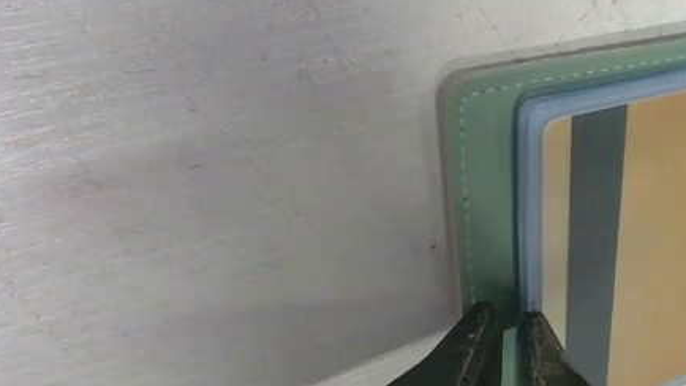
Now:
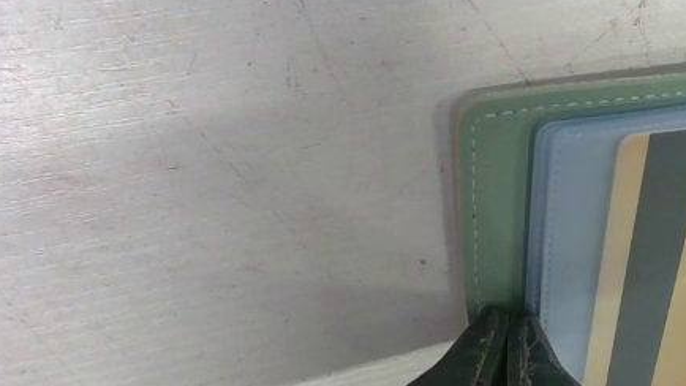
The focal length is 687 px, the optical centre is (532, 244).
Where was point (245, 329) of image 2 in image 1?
[267, 328]
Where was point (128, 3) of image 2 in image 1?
[149, 5]
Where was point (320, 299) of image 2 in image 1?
[337, 292]
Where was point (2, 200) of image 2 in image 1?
[30, 208]
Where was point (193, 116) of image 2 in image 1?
[212, 113]
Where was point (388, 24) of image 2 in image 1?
[390, 13]
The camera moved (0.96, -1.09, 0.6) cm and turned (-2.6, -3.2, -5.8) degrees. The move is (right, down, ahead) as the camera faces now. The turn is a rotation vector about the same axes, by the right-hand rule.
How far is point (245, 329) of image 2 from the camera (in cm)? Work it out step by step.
In image 1: (267, 328)
Lens distortion: small
Without the rotation = (267, 328) rotated by (2.6, 3.2, 5.8) degrees = (306, 271)
Parallax in x = 306 - 245 = 61 px
Pixels from centre = 306 - 532 = -226 px
Depth = (focal length · move right - pixels from centre · move ahead) / parallax = (687 · 0.96 - (-226) · 0.6) / 61 = (659.52 - (-135.6)) / 61 = 795.12 / 61 = 13.0 cm
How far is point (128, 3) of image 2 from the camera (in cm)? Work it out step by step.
In image 1: (149, 5)
Lens distortion: small
Without the rotation = (149, 5) rotated by (2.6, 3.2, 5.8) degrees = (219, -59)
Parallax in x = 219 - 128 = 91 px
Pixels from centre = 219 - 532 = -313 px
Depth = (focal length · move right - pixels from centre · move ahead) / parallax = (687 · 0.96 - (-313) · 0.6) / 91 = (659.52 - (-187.8)) / 91 = 847.32 / 91 = 9.3 cm
